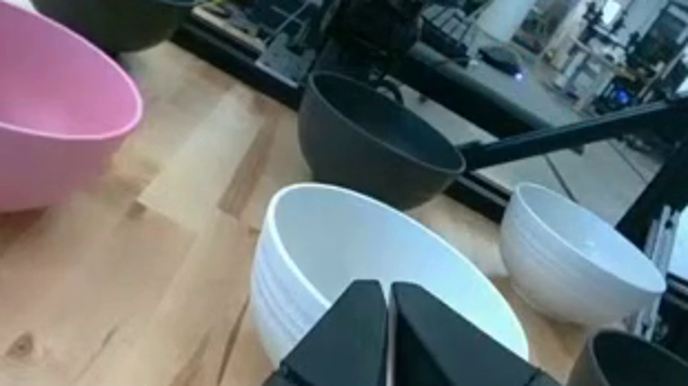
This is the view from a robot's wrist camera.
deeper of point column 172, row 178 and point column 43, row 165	point column 172, row 178
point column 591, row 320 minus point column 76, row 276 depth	20.1 cm
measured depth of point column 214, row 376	28.2 cm
